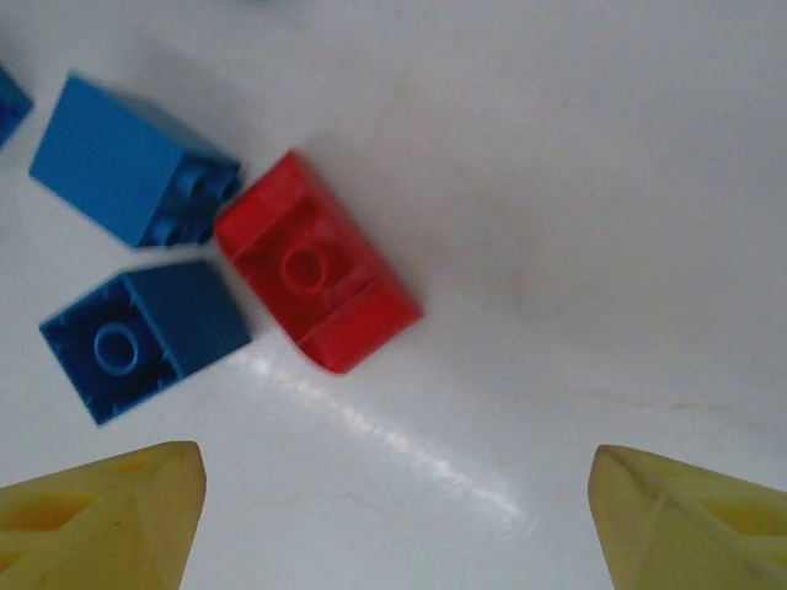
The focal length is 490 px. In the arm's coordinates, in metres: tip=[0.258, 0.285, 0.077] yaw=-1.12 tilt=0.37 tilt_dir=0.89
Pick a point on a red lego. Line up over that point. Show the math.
Red lego: at (288, 236)
Spot straight below the gripper: (428, 376)
Error right in the image: about -0.037 m
Error up in the image: about 0.045 m
Image right, in the arm's axes = (cos(yaw), sin(yaw)) = (cos(-1.12), sin(-1.12)) = (0.436, -0.900)
Image up, in the arm's axes = (-sin(yaw), cos(yaw)) = (0.900, 0.436)
Move = error right * image right + error up * image up = -0.037 * (0.436, -0.900) + 0.045 * (0.900, 0.436) = (0.024, 0.053) m
Goal = tip + move = (0.258, 0.285) + (0.024, 0.053) = (0.282, 0.338) m
Distance to move = sqrt(0.024^2 + 0.053^2) = 0.058 m
Lined up before moving (within 0.02 m)? 0.058 >= 0.02, so no
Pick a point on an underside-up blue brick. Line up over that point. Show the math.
Underside-up blue brick: at (154, 325)
Spot straight below the gripper: (428, 376)
Error right in the image: about -0.066 m
Error up in the image: about 0.023 m
Image right, in the arm's axes = (cos(yaw), sin(yaw)) = (cos(-1.12), sin(-1.12)) = (0.436, -0.900)
Image up, in the arm's axes = (-sin(yaw), cos(yaw)) = (0.900, 0.436)
Move = error right * image right + error up * image up = -0.066 * (0.436, -0.900) + 0.023 * (0.900, 0.436) = (-0.008, 0.069) m
Goal = tip + move = (0.258, 0.285) + (-0.008, 0.069) = (0.250, 0.354) m
Distance to move = sqrt((-0.008)^2 + 0.069^2) = 0.069 m
Lined up before moving (within 0.02 m)? 0.069 >= 0.02, so no
